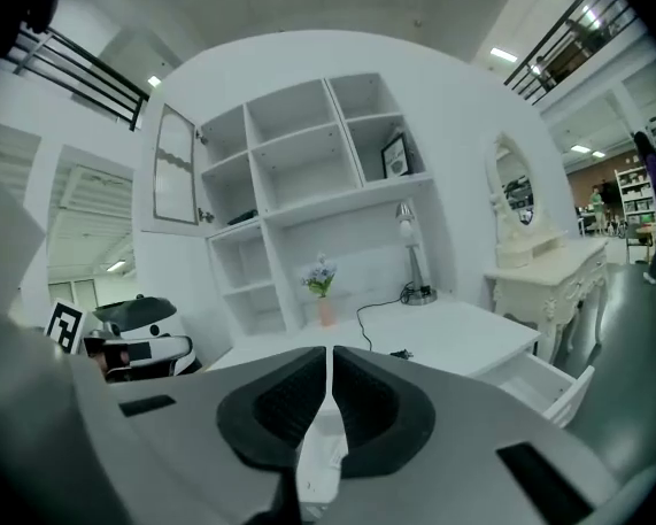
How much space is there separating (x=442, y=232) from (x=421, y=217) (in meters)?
0.15

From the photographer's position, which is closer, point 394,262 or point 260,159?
point 260,159

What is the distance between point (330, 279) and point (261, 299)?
46.3cm

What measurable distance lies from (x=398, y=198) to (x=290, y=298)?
704 millimetres

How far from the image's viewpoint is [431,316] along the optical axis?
0.55m

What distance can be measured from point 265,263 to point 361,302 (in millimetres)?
536

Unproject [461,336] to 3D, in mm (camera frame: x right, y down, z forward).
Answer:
(366, 203, 386)

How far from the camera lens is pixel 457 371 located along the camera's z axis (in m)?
0.28

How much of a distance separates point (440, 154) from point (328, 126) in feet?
2.18

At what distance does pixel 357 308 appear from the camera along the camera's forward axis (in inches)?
33.75

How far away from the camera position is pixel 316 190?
34.01 inches

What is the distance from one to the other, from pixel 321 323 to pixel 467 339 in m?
0.57

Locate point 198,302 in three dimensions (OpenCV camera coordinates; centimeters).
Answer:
(-80.2, 24.9, 91.5)

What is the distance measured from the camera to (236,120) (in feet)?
2.34

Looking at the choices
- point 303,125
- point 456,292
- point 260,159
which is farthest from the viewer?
point 303,125

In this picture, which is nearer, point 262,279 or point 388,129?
point 388,129

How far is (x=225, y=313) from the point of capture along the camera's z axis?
2.257 ft

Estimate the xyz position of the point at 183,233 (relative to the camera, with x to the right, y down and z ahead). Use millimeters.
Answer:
(-551, -109, 545)

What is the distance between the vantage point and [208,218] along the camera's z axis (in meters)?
0.70

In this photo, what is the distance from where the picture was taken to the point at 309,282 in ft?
2.20

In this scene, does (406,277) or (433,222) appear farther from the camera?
(406,277)

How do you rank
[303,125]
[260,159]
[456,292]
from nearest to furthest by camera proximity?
[456,292] < [260,159] < [303,125]

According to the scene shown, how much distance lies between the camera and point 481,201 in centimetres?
78.5
